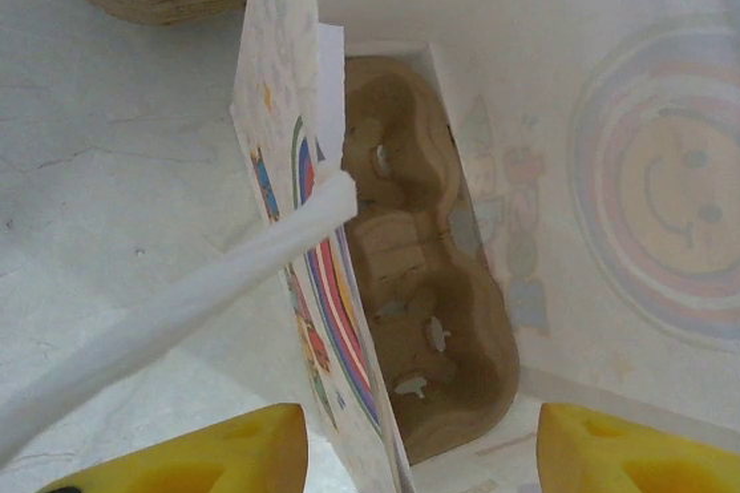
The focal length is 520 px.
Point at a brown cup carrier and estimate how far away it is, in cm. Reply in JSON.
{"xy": [432, 302], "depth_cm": 31.1}
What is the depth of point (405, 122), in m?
0.304
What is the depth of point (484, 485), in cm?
23.1
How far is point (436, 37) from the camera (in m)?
0.288
